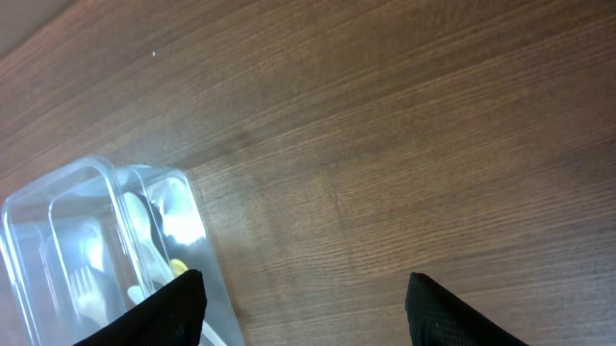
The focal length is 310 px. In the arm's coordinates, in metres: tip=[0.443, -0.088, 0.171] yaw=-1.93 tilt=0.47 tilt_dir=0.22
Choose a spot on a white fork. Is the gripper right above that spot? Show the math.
White fork: at (89, 298)
Where the gripper would land: (362, 205)
Offset right in the picture ≈ -0.320 m
Offset up in the picture ≈ -0.127 m
Picture right, in the arm's axes = (cos(yaw), sin(yaw)) = (cos(-1.93), sin(-1.93)) = (-0.352, -0.936)
Picture up, in the arm's axes = (-sin(yaw), cos(yaw)) = (0.936, -0.352)
Move = offset right × picture right + offset up × picture up = -0.320 × (-0.352, -0.936) + (-0.127) × (0.936, -0.352) = (-0.006, 0.344) m
Target = tip + move = (0.443, -0.088) + (-0.006, 0.344) = (0.437, 0.256) m
Length of the move = √((-0.006)² + 0.344²) = 0.344 m
Lined up (within 0.02 m)? 0.344 ≥ 0.02, so no
